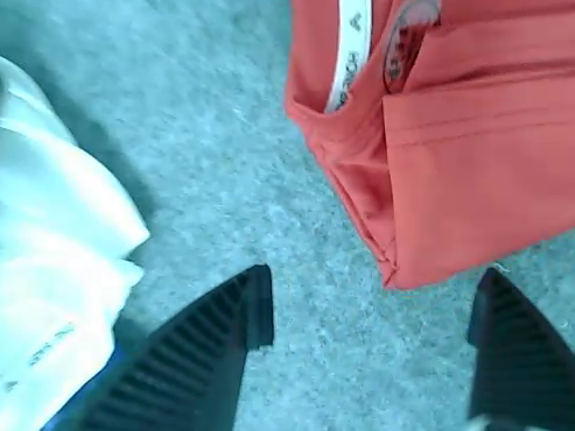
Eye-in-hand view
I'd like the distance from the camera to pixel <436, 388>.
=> I'd say 9.4 inches.
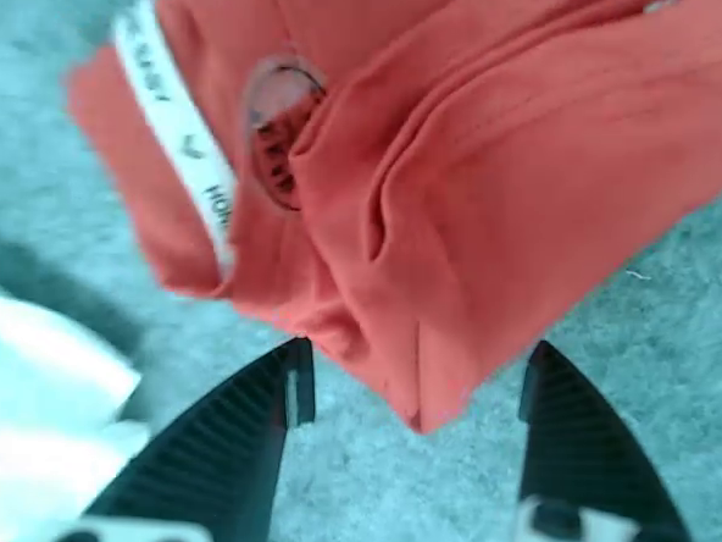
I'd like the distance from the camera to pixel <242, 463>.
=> I'd say 3.6 inches.
